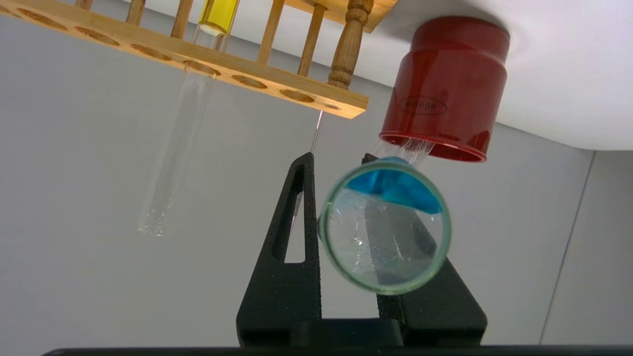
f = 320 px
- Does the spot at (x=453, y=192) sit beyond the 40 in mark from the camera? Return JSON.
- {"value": false}
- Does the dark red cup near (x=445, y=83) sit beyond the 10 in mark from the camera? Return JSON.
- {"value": false}
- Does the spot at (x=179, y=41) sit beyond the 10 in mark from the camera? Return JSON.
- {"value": false}
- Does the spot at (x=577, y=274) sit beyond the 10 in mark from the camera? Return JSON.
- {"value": true}
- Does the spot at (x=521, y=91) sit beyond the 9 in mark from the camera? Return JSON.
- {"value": true}
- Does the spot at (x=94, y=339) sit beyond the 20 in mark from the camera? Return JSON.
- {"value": false}
